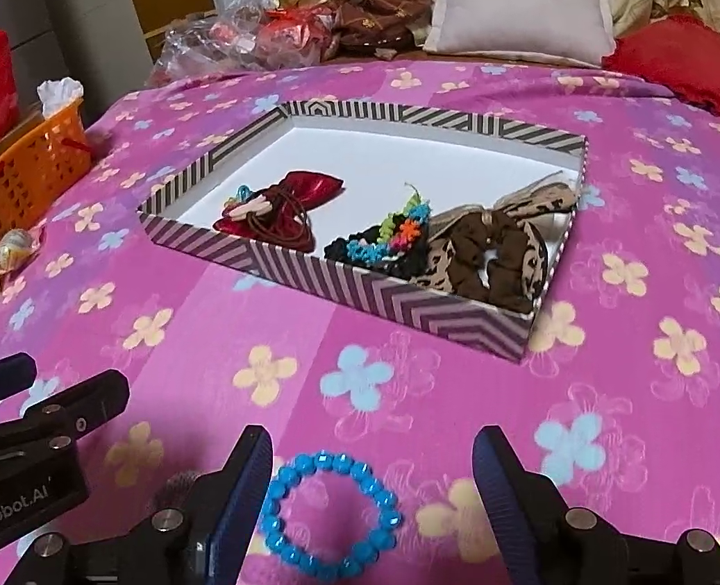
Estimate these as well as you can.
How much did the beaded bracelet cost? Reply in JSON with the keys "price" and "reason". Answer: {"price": null, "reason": "The photo doesn't show what it cost."}
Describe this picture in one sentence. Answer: A gripper is over a pink flowered cloth with a blue beaded bracelet on it, and behind that is a shallow striped tray holding hair accessories.
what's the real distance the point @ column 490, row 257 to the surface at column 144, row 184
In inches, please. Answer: ~16.4 inches
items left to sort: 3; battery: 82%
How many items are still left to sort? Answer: 3 items
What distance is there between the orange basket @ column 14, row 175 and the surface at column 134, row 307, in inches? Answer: ~15.1 inches
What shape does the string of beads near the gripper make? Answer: It makes a round ring.
